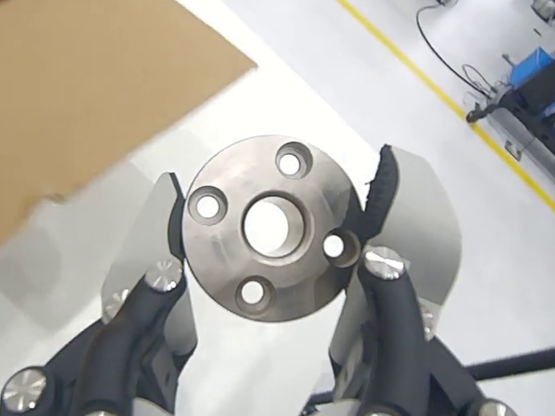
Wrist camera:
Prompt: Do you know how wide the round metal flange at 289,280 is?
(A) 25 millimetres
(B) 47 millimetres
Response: B

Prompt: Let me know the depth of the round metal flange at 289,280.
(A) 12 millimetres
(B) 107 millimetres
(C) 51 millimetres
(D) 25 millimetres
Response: B

